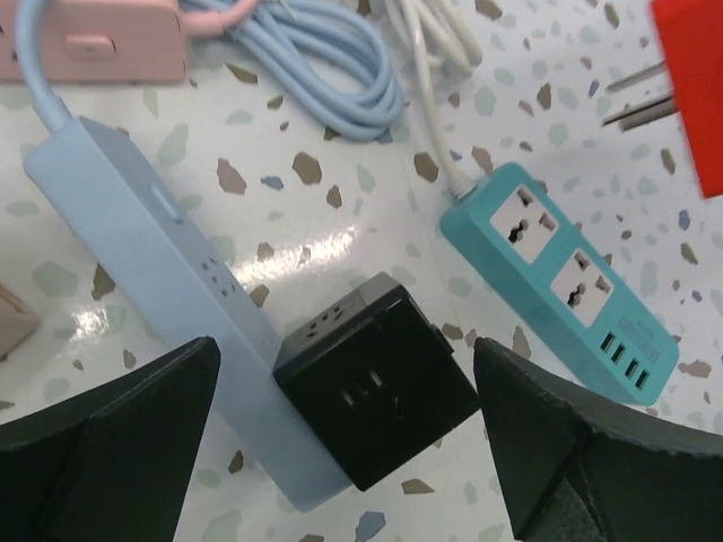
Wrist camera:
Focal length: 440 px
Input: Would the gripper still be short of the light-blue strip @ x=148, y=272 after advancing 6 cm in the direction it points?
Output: Nope.
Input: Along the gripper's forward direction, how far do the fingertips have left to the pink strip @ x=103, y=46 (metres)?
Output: 0.118 m along the approach axis.
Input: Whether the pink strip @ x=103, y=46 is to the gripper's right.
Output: Nope.
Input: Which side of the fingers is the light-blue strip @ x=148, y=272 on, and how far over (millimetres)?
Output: 70 mm left or so.
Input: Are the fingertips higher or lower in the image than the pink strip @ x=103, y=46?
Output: In the image, the fingertips appear lower than the pink strip @ x=103, y=46.
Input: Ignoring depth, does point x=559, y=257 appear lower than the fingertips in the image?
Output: Nope.
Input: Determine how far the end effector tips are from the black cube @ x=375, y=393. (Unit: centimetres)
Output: I'd put it at 2.5 cm.
